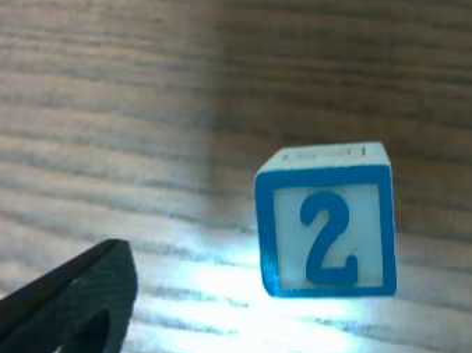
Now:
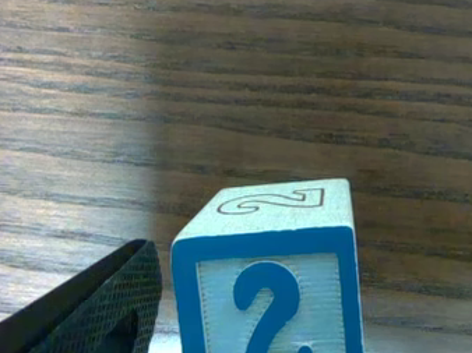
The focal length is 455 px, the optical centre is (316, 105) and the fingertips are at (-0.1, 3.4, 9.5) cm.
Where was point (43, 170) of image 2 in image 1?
[141, 132]
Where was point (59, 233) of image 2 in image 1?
[150, 182]
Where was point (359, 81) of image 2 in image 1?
[394, 66]
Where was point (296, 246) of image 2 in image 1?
[347, 179]
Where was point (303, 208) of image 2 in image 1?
[350, 156]
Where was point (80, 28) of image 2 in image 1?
[172, 20]
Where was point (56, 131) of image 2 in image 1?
[151, 101]
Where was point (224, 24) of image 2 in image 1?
[286, 19]
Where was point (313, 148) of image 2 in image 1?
[355, 119]
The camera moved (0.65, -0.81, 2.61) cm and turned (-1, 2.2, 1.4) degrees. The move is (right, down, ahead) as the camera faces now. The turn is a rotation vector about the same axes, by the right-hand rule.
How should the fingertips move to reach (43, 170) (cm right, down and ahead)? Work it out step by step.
In image 1: (141, 132)
Lens distortion: small
Corrected for the turn = (141, 132) rotated by (1, -2.2, -1.4) degrees = (121, 129)
Disparity in x = 121 - 43 = 78 px
Pixels from centre = 121 - 316 = -195 px
Depth = (focal length * move right - pixels from centre * move ahead) / disparity = (455 * 0.65 - (-195) * 2.61) / 78 = (295.75 - (-508.95)) / 78 = 804.7 / 78 = 10.3 cm
Right of the camera = (x - centre x) * depth / focal length = (43 - 316) * 10.3 / 455 = -6.2 cm
Down from the camera = (y - centre y) * depth / focal length = (170 - 105) * 10.3 / 455 = 1.5 cm
Offset = (right, down, depth) - fingertips = (-6.2, 1.5, 10.3) - (-0.1, 3.4, 9.5) = (-6.1, -1.9, 0.8) cm
Between the fingers? no
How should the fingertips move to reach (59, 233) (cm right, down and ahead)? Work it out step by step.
In image 1: (150, 182)
Lens distortion: small
Corrected for the turn = (150, 182) rotated by (1, -2.2, -1.4) degrees = (132, 179)
Disparity in x = 132 - 59 = 73 px
Pixels from centre = 132 - 316 = -184 px
Depth = (focal length * move right - pixels from centre * move ahead) / disparity = (455 * 0.65 - (-184) * 2.61) / 73 = (295.75 - (-480.24)) / 73 = 775.99 / 73 = 10.6 cm
Right of the camera = (x - centre x) * depth / focal length = (59 - 316) * 10.6 / 455 = -6.0 cm
Down from the camera = (y - centre y) * depth / focal length = (233 - 105) * 10.6 / 455 = 3.0 cm
Offset = (right, down, depth) - fingertips = (-6.0, 3.0, 10.6) - (-0.1, 3.4, 9.5) = (-5.9, -0.4, 1.1) cm
Between the fingers? no
